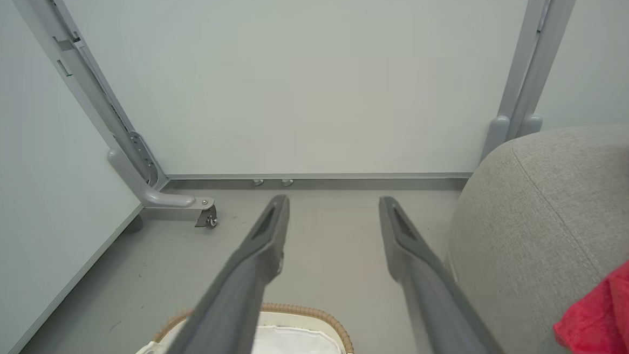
Camera-to-surface at [109, 320] range? Roughly is fine.
about 548 mm
Camera-to-surface at [463, 28] range? Roughly is fine.
about 483 mm
Camera-to-surface at [607, 61] range? Roughly is fine.
about 461 mm
Camera-to-surface at [521, 141] range? Roughly is fine.
about 341 mm
Camera-to-surface at [60, 100] range? Roughly is fine.
about 543 mm
Camera-to-surface at [400, 52] range? Roughly is fine.
about 524 mm
Estimate the camera's range to the surface at [292, 269]. Roughly is fine.
about 588 mm
